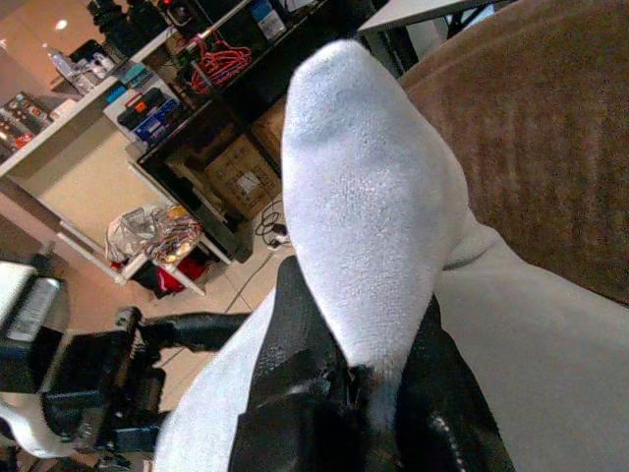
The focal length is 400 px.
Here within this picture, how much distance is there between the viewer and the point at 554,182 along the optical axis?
509 millimetres

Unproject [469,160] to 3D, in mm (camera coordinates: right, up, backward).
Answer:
(233, 107, -594)

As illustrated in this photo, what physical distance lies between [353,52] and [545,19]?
0.55 m

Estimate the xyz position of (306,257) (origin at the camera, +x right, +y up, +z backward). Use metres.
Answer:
(-0.001, -0.004, -0.067)

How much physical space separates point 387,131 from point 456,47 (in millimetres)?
618

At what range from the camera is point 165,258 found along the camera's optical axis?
1869 mm

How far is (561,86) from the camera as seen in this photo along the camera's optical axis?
46.7 centimetres

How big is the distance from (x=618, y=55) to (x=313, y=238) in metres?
0.51

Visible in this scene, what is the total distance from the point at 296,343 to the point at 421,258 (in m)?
0.02

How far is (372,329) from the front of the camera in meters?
0.06

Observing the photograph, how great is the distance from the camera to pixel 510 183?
561 mm

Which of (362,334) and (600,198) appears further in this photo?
(600,198)

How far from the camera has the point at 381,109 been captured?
64 millimetres

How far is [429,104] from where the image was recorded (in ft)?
2.00

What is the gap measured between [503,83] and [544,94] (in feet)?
0.19

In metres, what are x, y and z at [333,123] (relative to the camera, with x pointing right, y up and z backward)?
(0.003, 0.018, -0.065)

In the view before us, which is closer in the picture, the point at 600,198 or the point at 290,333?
the point at 290,333

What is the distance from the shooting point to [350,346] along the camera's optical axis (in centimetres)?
6.0

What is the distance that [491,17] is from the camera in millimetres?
565
